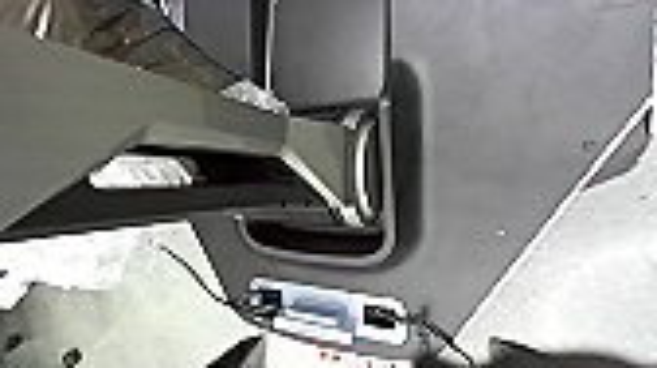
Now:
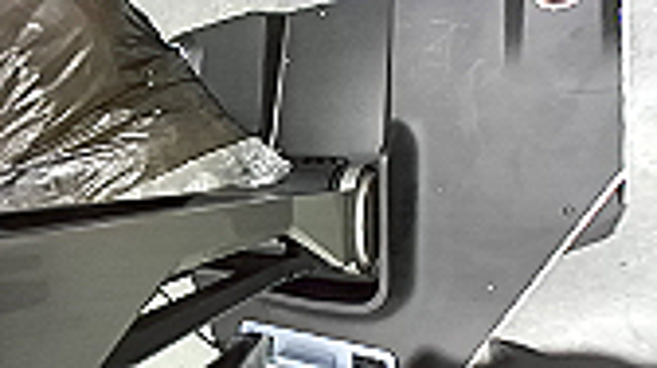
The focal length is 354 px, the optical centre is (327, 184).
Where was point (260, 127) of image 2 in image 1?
[251, 77]
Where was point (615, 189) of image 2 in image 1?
[643, 117]
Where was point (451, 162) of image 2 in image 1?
[458, 101]
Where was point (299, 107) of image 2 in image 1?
[292, 54]
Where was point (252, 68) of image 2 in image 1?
[237, 13]
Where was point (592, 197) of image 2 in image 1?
[615, 129]
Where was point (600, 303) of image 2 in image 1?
[617, 238]
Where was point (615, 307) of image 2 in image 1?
[633, 241]
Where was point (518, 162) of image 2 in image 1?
[532, 96]
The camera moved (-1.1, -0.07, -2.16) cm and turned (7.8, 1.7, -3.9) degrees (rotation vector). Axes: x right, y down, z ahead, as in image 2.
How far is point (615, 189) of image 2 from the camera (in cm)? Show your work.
Match in image 1: (643, 117)
Lens distortion: small
Corrected for the turn = (643, 117) rotated by (-7.8, -1.7, 3.9) degrees = (623, 187)
Parallax in x = 623 - 615 = 8 px, too small to triangulate
Depth by eye ≈ 33.9 cm
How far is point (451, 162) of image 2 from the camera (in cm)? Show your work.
Match in image 1: (458, 101)
Lens distortion: small
Corrected for the turn = (458, 101) rotated by (-7.8, -1.7, 3.9) degrees = (447, 160)
Parallax in x = 447 - 451 = -4 px, too small to triangulate
Depth by eye ≈ 38.7 cm
